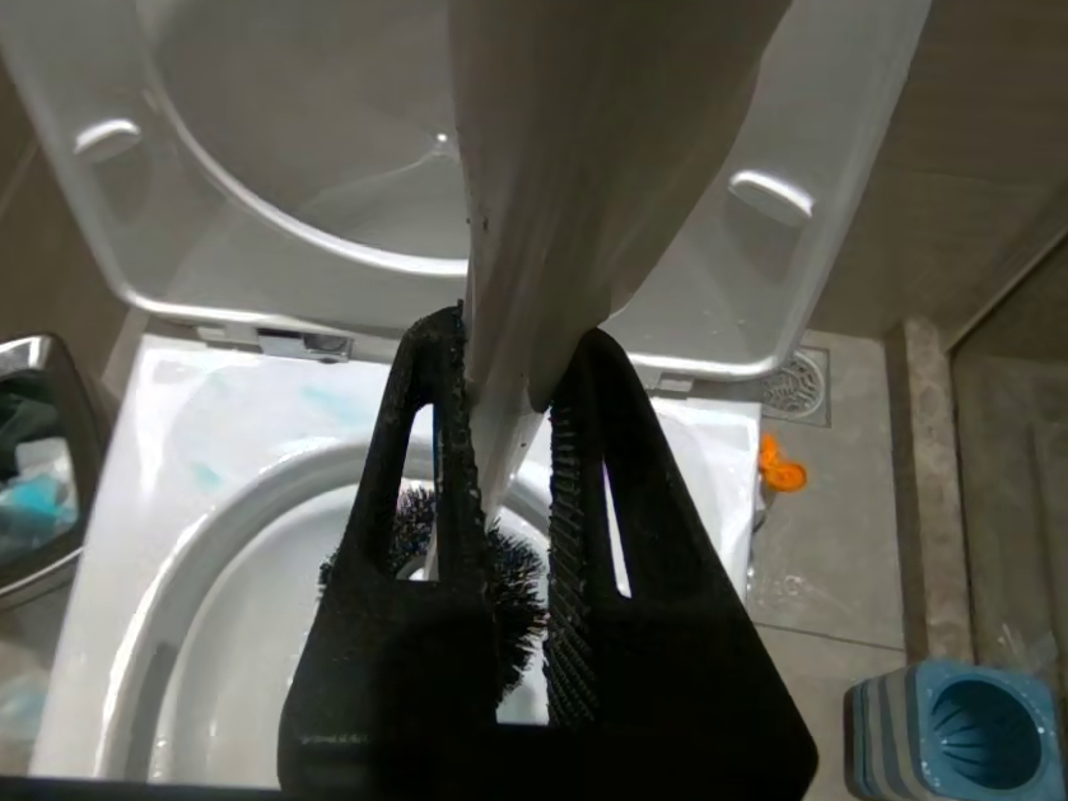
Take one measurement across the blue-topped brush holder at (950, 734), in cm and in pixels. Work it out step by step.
Actual size ≈ 17.6 cm
Edges: (845, 728), (1058, 741)
Apparent size = √((1058 - 845)² + (741 - 728)²) = 213 px
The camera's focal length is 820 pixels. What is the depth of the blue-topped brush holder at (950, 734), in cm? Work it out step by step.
Depth = focal length · actual size / apparent size = 820 · 17.6 / 213 = 67.8 cm
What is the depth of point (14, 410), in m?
0.774
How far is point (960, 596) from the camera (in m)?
0.809
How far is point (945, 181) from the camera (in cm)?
74.9
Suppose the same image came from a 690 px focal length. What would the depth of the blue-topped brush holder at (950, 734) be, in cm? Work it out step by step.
Depth = focal length · actual size / apparent size = 690 · 17.6 / 213 = 57.0 cm
